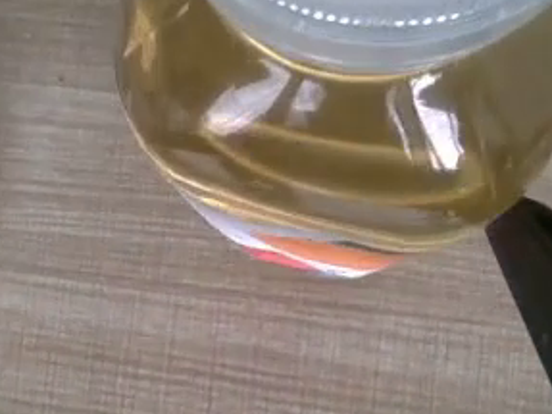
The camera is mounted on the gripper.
what is distance of pixel column 35, row 332 to the camera
Use centimetres.
20.7 cm.
For the log: distance between pixel column 149, row 409 and pixel column 85, row 395 in centimetres?
2.2 cm.
From where this photo was taken, how far away is pixel column 31, row 336 in centimetres?
20.7 cm.
From this vantage point, how far off is pixel column 54, row 87 in centimetres?
22.4 cm.
how far away is pixel column 85, row 395 from the camera in this shot
Use centimetres.
20.4 cm.
What is the direct line distance between pixel column 31, row 336 and pixel column 424, row 343 in centimetres?
13.1 cm.
